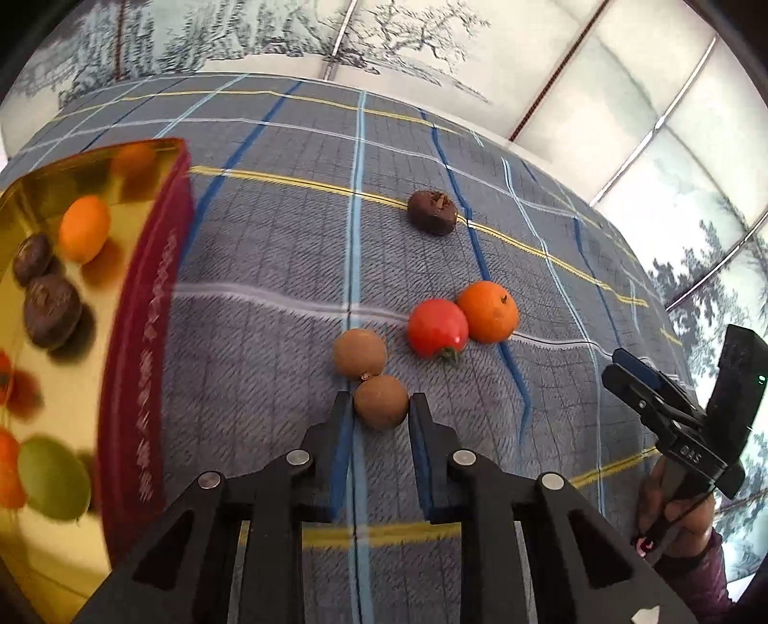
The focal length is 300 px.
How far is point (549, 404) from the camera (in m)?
0.170
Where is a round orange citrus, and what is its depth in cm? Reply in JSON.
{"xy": [489, 312], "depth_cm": 15.6}
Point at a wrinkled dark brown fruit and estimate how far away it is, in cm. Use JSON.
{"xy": [432, 212], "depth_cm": 19.8}
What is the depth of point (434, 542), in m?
0.106
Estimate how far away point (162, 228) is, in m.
0.099
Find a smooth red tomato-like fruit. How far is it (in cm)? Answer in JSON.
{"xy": [437, 328], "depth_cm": 14.0}
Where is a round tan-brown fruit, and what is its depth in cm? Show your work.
Location: (381, 402)
Edges: (377, 375), (386, 429)
Size in the image = √((386 − 377)² + (429 − 375)²) = 55 px
Physical size ≈ 2.1 cm
Distance = focal length × physical size / size in the image = 300 × 2.1 / 55 = 11.5 cm
